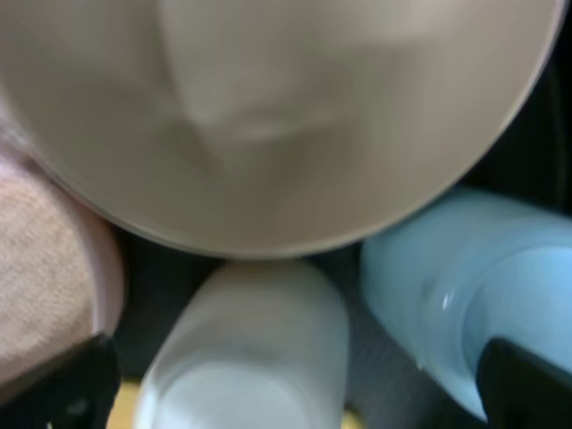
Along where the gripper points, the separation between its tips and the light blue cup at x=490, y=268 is 0.6 inches.
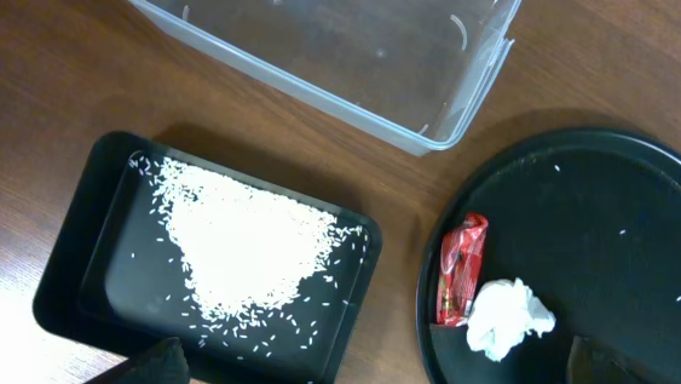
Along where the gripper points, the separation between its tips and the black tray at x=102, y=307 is 8.9 inches.
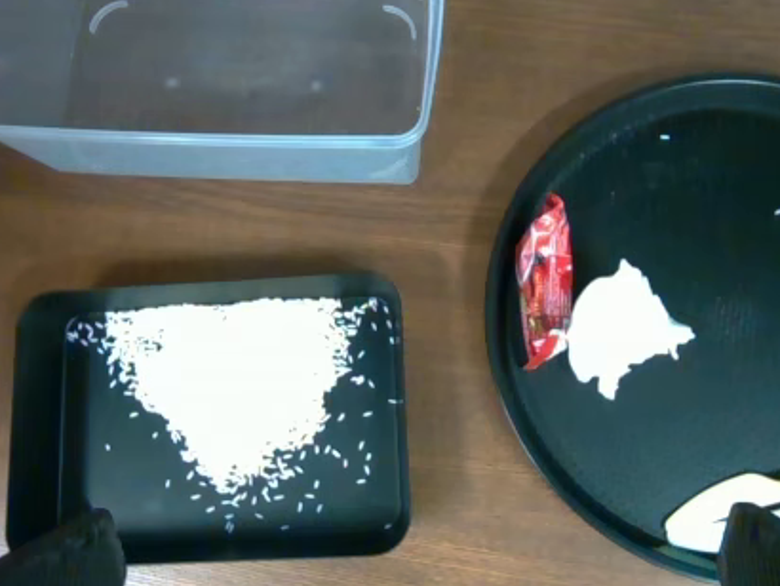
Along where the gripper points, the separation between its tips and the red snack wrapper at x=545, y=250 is 13.0 inches.
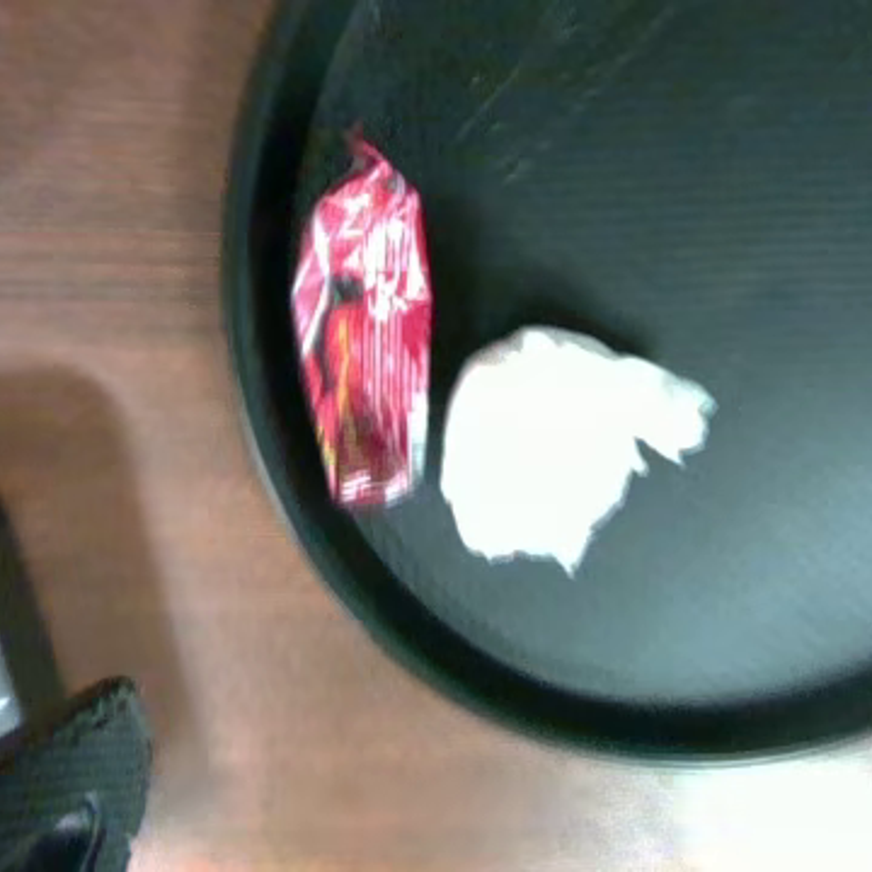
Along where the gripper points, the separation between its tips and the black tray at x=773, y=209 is 7.7 inches.
